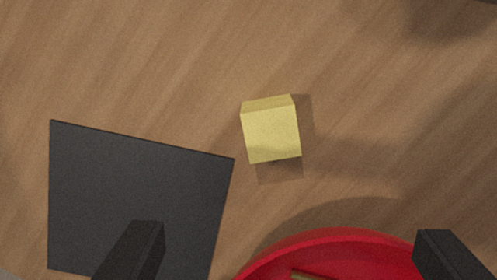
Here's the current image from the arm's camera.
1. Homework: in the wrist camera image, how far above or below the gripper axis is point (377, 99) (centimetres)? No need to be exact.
Up 2 cm.
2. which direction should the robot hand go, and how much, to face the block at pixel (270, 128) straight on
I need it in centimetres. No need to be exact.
Left 0 cm; up 1 cm.
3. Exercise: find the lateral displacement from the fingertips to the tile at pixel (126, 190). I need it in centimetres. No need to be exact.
Left 9 cm.
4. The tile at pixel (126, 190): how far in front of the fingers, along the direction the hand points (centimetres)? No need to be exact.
9 cm.
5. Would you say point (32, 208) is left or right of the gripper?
Left.
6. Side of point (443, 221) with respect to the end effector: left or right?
Right.
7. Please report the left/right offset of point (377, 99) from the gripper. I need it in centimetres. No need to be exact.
Right 6 cm.
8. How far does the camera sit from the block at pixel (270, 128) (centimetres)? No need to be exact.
16 cm.
